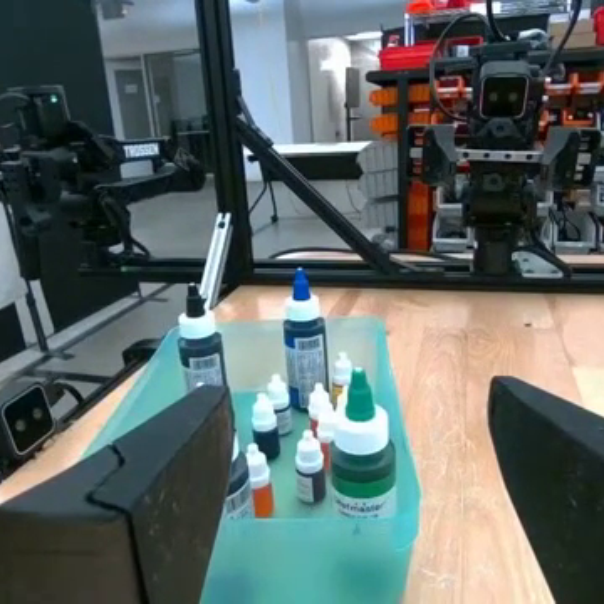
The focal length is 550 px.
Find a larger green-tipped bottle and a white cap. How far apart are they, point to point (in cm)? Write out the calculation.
Larger green-tipped bottle: pixel (363, 455), depth ~ 26.0 cm
White cap: pixel (311, 455), depth ~ 35.3 cm
Gap in the image plane ~ 3.6 cm
Depth gap = 35.3 - 26.0 = 9.3 cm
Total distance = sqrt(gap in the image plane**2 + depth gap**2) = sqrt(3.6**2 + 9.3**2) = 10.0 cm
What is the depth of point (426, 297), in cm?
71.0
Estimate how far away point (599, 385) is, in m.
0.47
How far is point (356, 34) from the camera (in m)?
4.09
